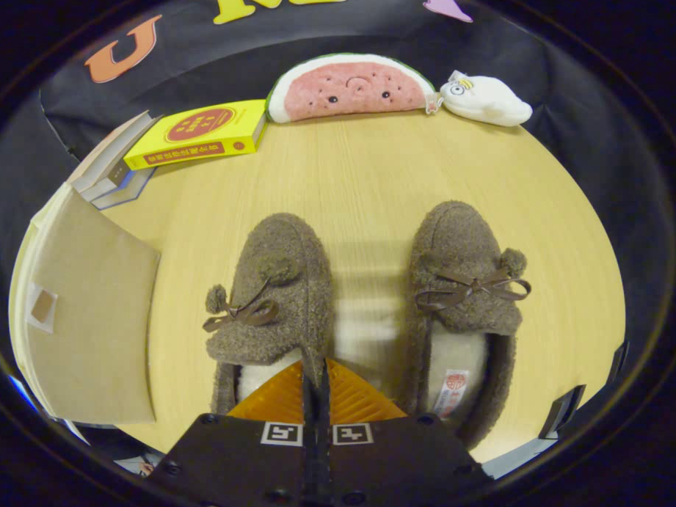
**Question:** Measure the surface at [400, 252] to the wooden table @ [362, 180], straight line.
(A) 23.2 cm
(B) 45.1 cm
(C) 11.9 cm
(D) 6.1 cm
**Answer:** C

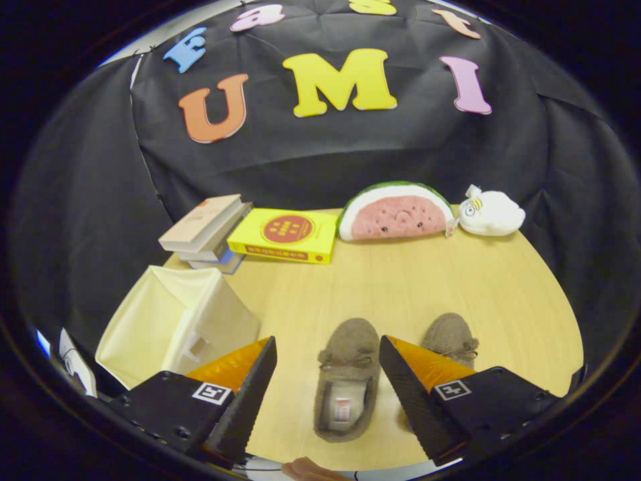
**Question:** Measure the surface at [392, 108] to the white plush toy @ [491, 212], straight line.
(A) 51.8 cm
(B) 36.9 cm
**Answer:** A

